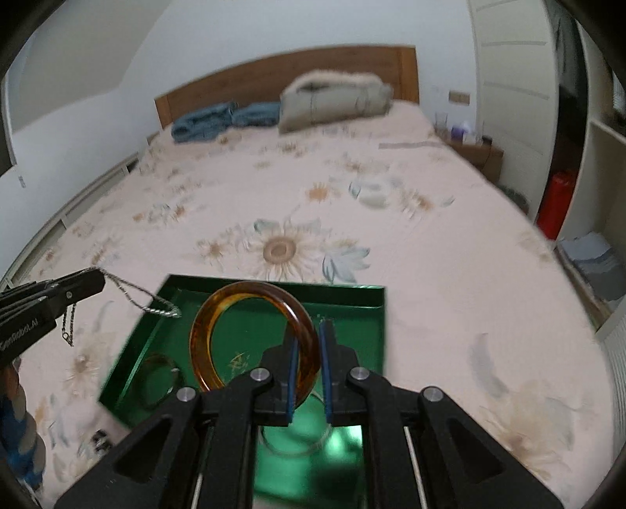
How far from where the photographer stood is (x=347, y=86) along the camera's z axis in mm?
884

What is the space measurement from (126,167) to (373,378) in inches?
94.90

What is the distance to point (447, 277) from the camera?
0.897ft

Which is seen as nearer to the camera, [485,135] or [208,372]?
[208,372]

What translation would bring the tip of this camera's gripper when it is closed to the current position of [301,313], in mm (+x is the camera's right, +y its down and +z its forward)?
(-5, -12, -12)

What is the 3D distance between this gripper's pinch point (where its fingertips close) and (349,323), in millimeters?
134

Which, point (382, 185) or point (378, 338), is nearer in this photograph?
point (378, 338)

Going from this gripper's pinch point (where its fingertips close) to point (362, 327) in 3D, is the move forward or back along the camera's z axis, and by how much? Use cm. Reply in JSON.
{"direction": "forward", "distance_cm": 11.6}

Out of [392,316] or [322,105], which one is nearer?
[392,316]

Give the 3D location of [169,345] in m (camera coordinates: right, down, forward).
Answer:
(-0.181, 0.105, 0.259)

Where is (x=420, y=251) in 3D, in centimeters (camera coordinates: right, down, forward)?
(16.0, -1.8, 32.0)

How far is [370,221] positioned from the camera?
0.392 metres

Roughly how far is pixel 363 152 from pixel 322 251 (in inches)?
19.71

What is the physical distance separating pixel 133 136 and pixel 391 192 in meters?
2.263

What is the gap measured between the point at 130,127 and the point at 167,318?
2.212 metres

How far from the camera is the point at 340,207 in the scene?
0.439m

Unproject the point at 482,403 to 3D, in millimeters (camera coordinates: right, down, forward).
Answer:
(159, 129, 150)

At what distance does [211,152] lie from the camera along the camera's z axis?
104.3 centimetres

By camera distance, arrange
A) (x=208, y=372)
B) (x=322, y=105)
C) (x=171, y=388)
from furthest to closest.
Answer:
(x=322, y=105), (x=171, y=388), (x=208, y=372)

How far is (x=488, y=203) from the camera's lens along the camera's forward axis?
394mm

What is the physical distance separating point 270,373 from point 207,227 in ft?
1.450

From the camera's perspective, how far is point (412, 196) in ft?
1.461

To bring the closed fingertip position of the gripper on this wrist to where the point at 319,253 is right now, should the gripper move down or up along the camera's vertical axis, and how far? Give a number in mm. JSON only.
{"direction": "up", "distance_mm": 52}

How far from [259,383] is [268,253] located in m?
0.298

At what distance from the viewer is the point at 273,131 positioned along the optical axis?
1.054m

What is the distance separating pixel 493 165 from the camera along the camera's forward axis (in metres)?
1.011

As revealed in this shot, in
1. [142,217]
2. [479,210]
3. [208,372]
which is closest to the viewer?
[208,372]
